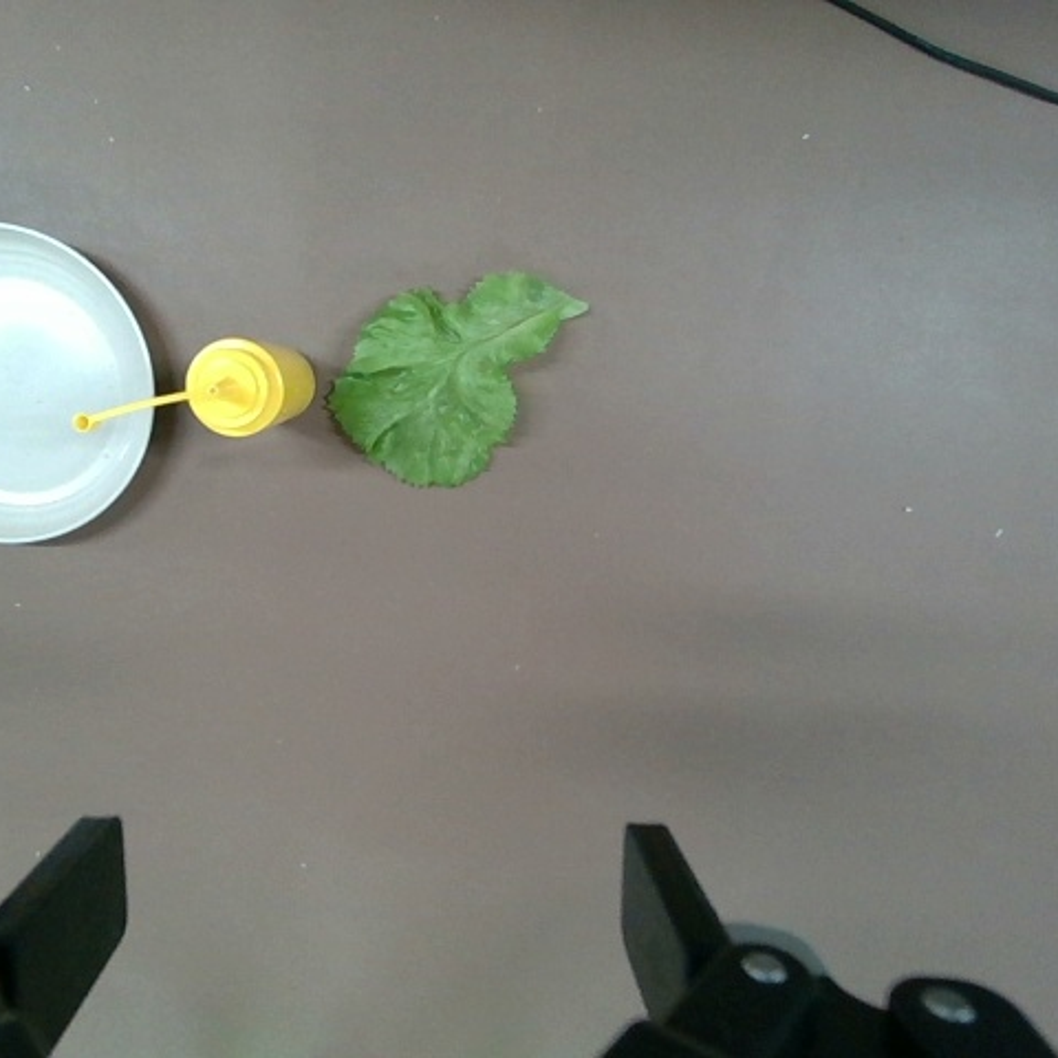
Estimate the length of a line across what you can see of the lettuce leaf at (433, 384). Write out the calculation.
True size ~ 14.3 cm
Edges: (383, 466), (502, 273)
Size in pixels = sqrt((502 - 383)**2 + (466 - 273)**2) = 227 px
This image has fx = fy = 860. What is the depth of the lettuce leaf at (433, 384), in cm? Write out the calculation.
Depth = focal length * true size / size in pixels = 860 * 14.3 / 227 = 54.2 cm
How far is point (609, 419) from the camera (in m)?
0.559
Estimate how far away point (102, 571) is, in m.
0.578
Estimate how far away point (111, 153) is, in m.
0.529
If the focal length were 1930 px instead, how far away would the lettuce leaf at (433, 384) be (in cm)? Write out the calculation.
Depth = focal length * true size / size in pixels = 1930 * 14.3 / 227 = 121.6 cm
